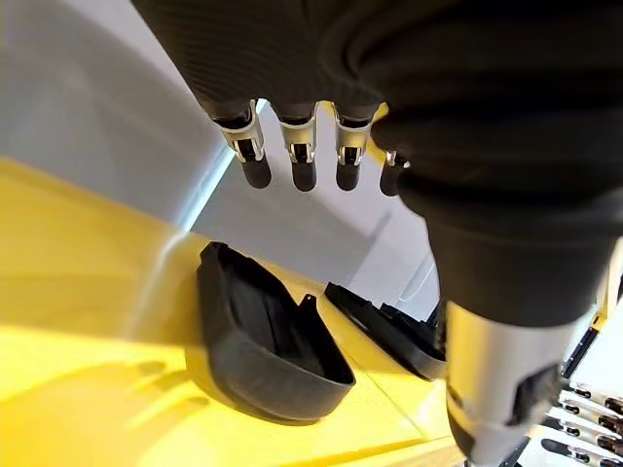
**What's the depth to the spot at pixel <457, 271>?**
Around 2.6 in.

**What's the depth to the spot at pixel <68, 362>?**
Around 6.6 in.

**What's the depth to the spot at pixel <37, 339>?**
Around 6.8 in.

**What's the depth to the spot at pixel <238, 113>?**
Around 5.3 in.

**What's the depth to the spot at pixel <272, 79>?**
Around 3.3 in.

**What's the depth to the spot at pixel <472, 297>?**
Around 2.6 in.

